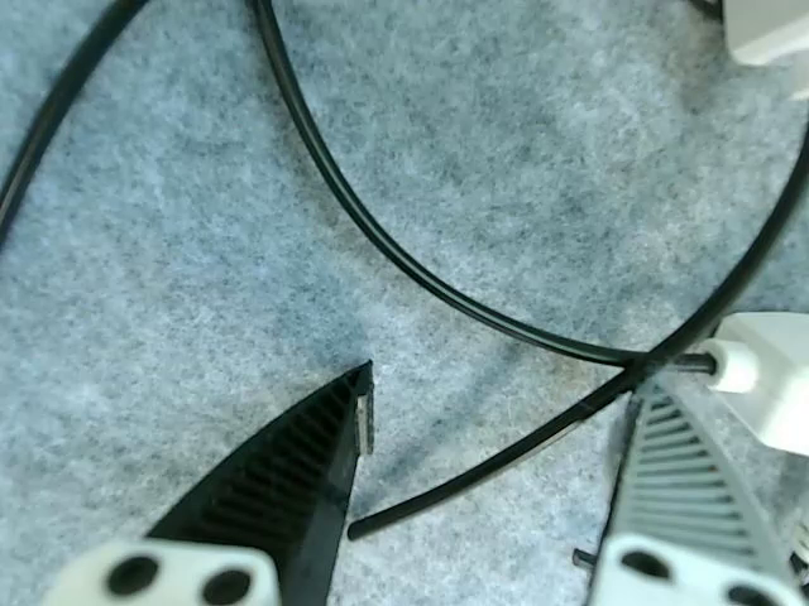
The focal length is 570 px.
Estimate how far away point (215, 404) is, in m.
0.12
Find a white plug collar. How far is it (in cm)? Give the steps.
Location: (736, 366)
Endpoints: (729, 341), (729, 392)
Size in the image = 392 - 341 = 51 px
True size ≈ 1.0 cm
Distance from the camera = focal length · true size / size in the image = 570 · 1.0 / 51 = 11.2 cm
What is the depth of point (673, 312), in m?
0.13
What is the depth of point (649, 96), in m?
0.11
